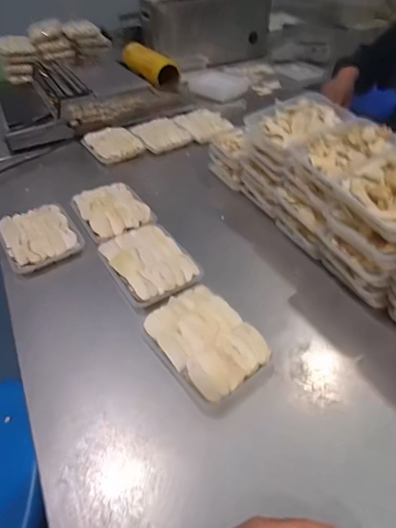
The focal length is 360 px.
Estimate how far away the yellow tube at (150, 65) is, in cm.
122.9
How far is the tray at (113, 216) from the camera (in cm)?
74.6
